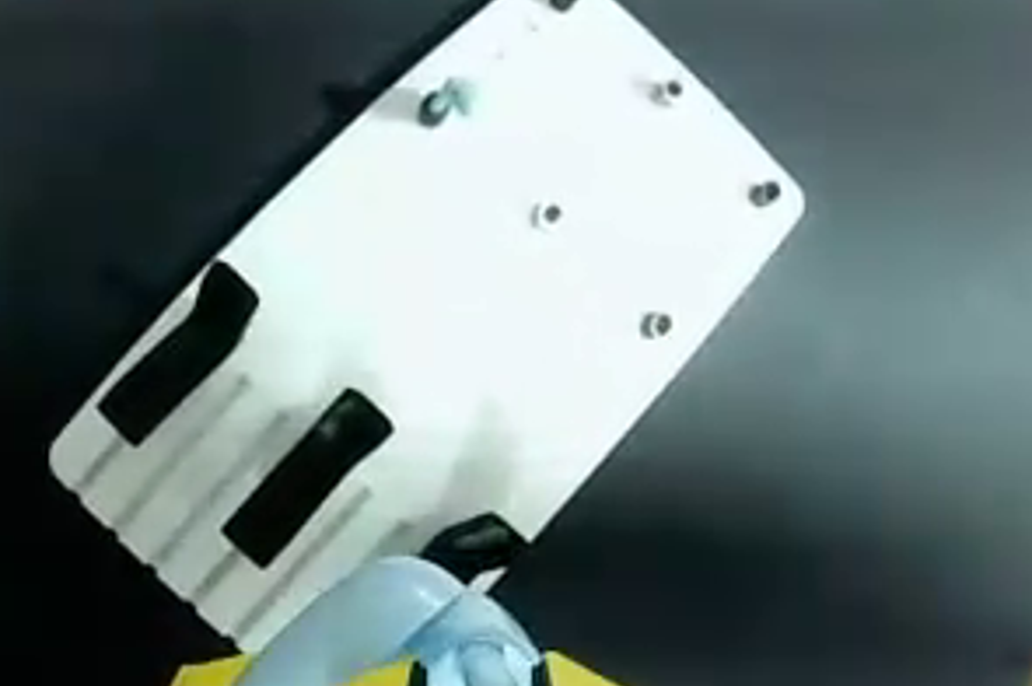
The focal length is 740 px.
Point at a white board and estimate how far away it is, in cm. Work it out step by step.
Position in the image: (512, 267)
Endpoints: (287, 188), (582, 482)
Size in the image = √((582 − 287)² + (482 − 188)²) = 416 px
True size ≈ 15.8 cm
Distance = focal length × true size ÷ size in the image = 740 × 15.8 ÷ 416 = 28.1 cm
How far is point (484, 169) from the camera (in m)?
0.28
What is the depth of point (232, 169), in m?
0.26
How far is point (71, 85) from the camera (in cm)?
24.8
